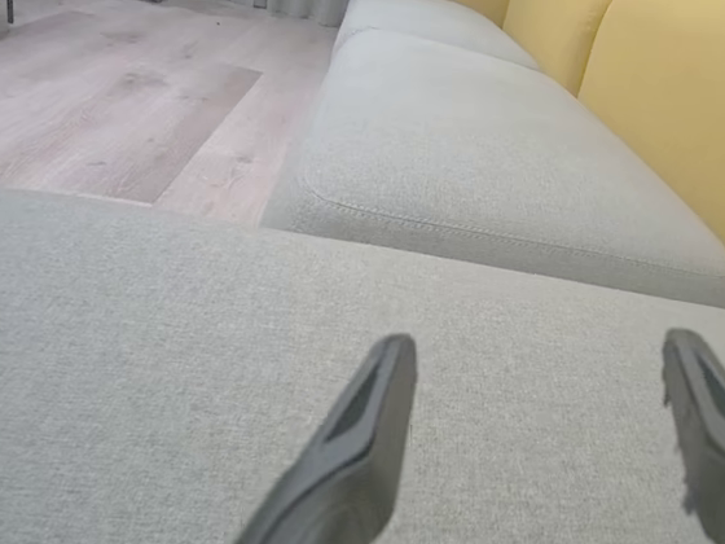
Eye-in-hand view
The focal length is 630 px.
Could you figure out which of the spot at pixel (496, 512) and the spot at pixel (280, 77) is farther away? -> the spot at pixel (280, 77)
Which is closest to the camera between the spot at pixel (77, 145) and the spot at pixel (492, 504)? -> The spot at pixel (492, 504), it seems.
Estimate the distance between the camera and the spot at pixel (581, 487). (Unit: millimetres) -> Looks like 270 millimetres.
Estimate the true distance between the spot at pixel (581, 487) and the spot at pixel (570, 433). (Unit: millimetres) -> My estimate is 36 millimetres.
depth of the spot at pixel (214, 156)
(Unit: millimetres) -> That's 1631 millimetres.
